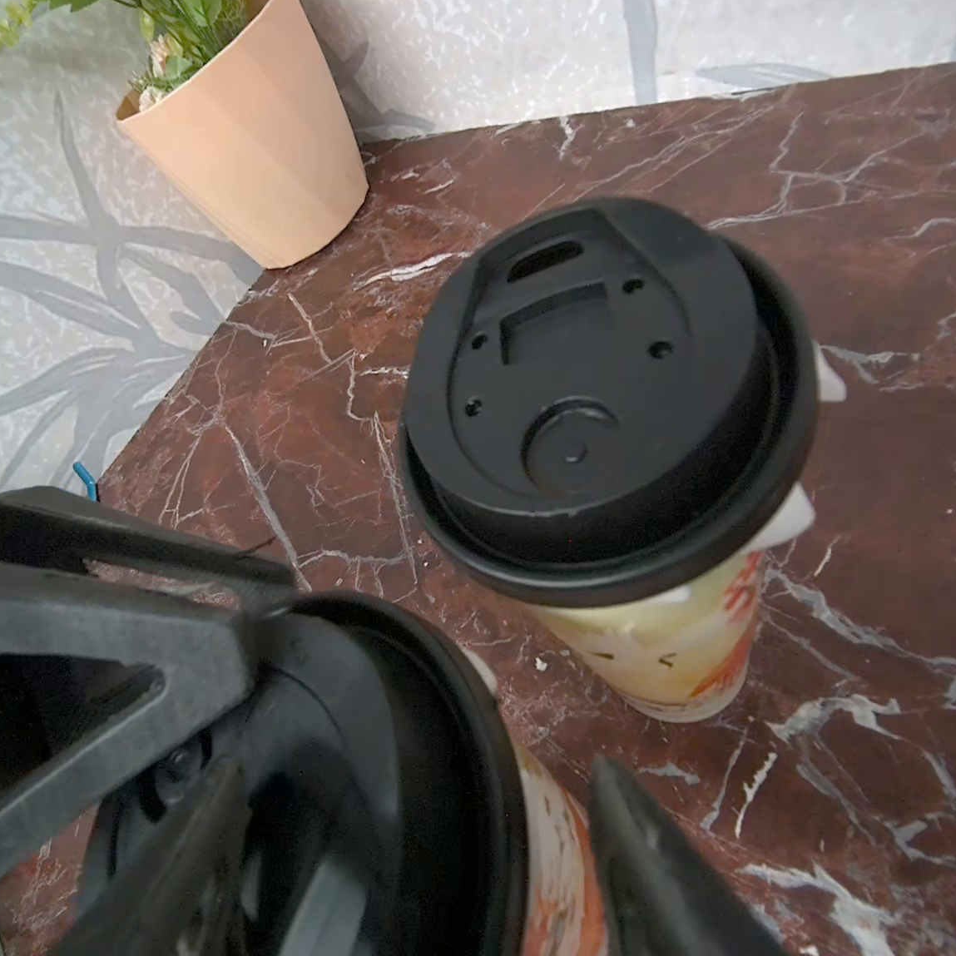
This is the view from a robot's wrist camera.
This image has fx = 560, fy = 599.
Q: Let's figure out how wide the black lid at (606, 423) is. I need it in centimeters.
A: 8.1
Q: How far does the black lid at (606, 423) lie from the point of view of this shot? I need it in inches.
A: 4.2
